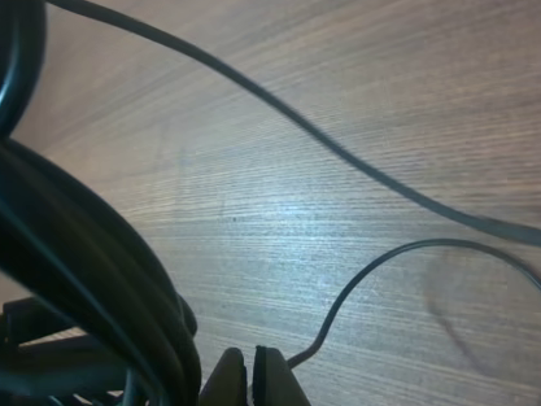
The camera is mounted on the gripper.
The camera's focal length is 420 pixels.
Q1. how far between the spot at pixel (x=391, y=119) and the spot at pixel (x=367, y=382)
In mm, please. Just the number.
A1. 155

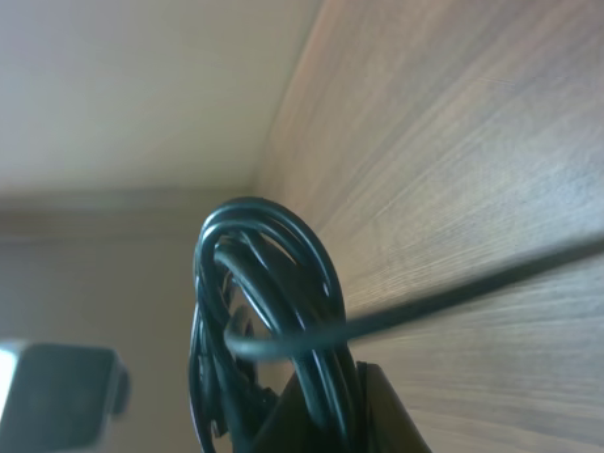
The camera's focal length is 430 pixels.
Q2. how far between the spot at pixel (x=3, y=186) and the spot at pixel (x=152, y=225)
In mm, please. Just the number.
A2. 279

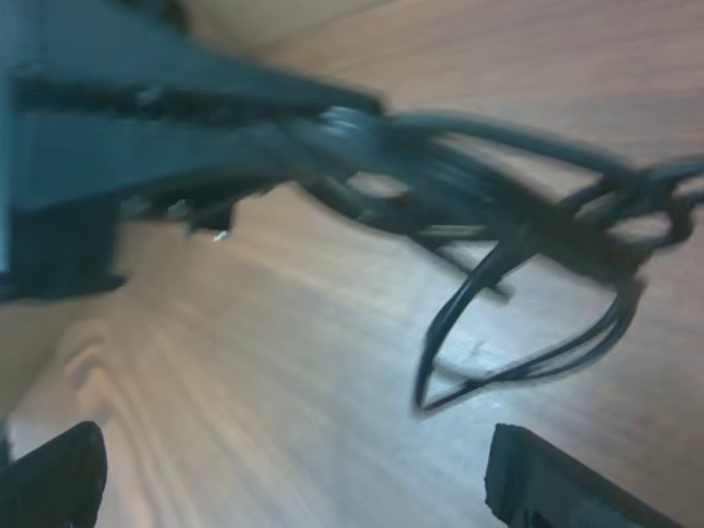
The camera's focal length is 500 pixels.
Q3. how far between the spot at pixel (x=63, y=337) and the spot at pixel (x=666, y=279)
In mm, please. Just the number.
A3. 849

